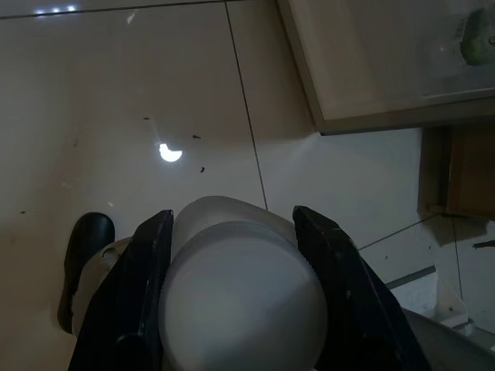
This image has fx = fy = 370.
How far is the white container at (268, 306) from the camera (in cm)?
7.6
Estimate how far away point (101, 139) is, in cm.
62.1
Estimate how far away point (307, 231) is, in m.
0.09
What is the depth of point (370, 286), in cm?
7.2
